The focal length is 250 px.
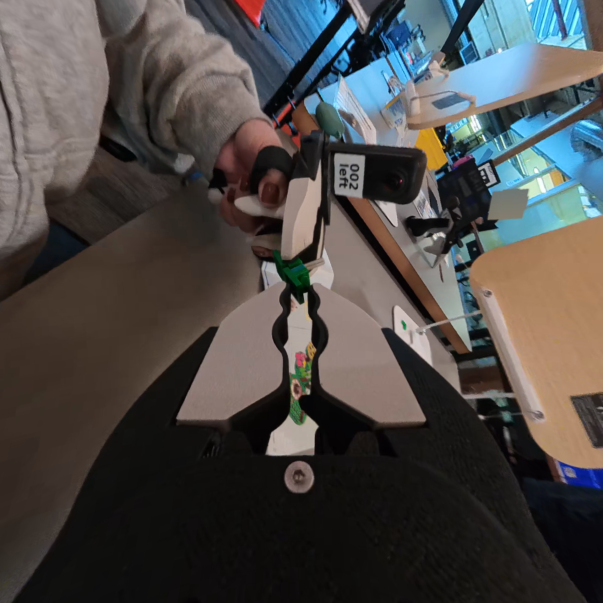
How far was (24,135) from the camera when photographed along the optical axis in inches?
4.89

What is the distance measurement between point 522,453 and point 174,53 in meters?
1.98

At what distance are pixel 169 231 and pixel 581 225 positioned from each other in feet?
1.92

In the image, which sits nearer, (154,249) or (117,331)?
(117,331)

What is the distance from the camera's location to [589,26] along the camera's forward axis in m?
3.75

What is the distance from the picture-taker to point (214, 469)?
5.1cm

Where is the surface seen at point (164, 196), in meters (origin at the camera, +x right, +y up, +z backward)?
(-0.574, 0.442, -1.062)

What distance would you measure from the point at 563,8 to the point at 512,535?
7.45 metres

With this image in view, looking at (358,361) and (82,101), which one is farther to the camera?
(82,101)

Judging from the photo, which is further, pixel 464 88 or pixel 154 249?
pixel 464 88

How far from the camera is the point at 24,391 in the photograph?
13.9 centimetres

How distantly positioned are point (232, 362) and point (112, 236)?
0.19m

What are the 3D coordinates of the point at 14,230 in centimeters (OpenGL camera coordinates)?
(-16.3, 4.0, -14.4)

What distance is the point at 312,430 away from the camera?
0.28 m

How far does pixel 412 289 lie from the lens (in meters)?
0.62

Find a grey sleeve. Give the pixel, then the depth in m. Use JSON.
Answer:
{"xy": [147, 81], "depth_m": 0.224}

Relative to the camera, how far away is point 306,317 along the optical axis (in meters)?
0.32

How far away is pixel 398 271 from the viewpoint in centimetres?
64.9
